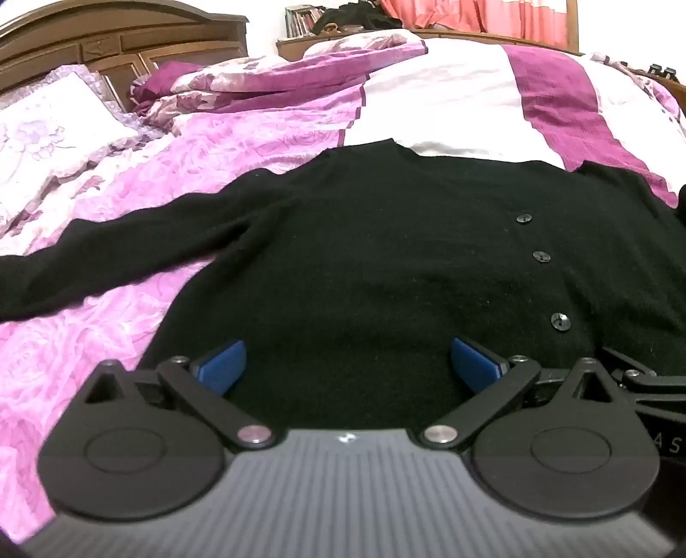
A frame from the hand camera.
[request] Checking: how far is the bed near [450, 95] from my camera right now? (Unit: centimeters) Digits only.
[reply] 52
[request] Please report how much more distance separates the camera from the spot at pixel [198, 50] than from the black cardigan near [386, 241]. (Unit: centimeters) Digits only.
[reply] 98
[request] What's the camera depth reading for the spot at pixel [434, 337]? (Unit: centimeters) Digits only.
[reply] 15
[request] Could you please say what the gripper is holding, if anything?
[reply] It doesn't appear to be holding anything.
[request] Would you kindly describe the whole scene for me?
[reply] A black, long-sleeved garment with buttons is spread out on a bed with pink, white and purple bedding. A gripper with blue pads is visible in the foreground. Behind the bed are a wooden headboard, some books and a reddish-pink curtain.
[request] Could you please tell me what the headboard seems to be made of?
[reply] The headboard seems to be made of dark brown wood.
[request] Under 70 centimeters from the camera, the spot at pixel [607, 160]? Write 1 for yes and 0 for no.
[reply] 1
